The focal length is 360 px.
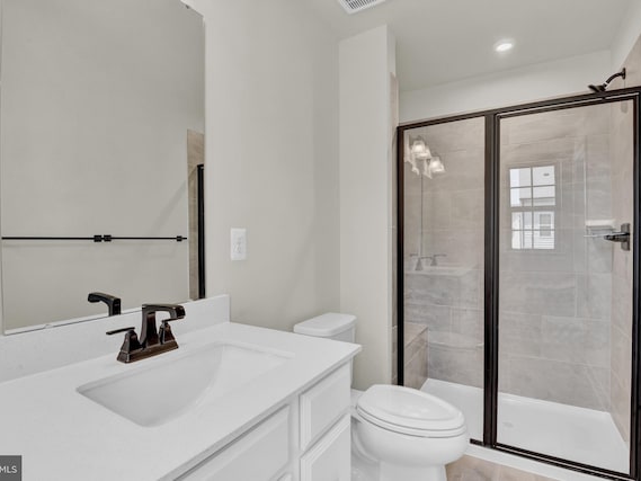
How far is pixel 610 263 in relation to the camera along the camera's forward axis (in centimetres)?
192

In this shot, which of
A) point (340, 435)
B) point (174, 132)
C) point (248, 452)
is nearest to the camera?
point (248, 452)

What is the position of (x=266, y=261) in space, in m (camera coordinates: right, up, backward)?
(-0.25, -0.10, -1.63)

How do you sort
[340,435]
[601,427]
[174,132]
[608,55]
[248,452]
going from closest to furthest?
[248,452]
[340,435]
[174,132]
[601,427]
[608,55]

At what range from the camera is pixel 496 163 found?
6.86ft

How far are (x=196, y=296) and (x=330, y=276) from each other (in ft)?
3.39

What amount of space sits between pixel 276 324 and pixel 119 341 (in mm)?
788

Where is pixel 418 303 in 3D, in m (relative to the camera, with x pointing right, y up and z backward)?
(0.62, -0.40, -2.32)

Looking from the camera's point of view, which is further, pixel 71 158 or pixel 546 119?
pixel 546 119

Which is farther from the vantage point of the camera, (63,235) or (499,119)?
(499,119)

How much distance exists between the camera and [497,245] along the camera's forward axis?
2.11 metres

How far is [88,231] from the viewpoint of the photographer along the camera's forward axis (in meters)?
0.98

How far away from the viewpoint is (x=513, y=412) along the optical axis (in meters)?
2.08

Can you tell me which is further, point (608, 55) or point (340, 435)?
point (608, 55)

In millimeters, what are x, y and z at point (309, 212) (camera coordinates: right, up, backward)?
(-64, 154, -1968)

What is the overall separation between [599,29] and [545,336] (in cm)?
185

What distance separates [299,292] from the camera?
1.86 metres

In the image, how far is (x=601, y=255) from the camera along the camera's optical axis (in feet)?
6.36

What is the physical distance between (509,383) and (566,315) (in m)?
0.49

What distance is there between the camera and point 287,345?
1.08m

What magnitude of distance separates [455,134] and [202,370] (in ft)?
6.27

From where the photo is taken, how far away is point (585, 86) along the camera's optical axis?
2534mm

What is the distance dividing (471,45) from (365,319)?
1.89 meters
